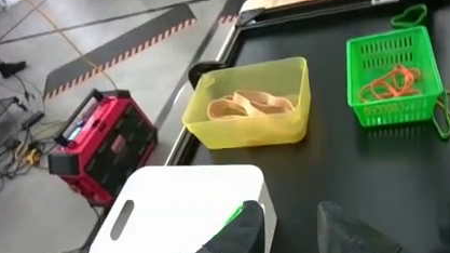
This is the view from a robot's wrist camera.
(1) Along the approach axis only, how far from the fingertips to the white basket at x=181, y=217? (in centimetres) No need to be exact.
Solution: The white basket at x=181, y=217: 33 cm.
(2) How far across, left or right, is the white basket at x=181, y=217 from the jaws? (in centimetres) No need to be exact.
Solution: Approximately 12 cm left.
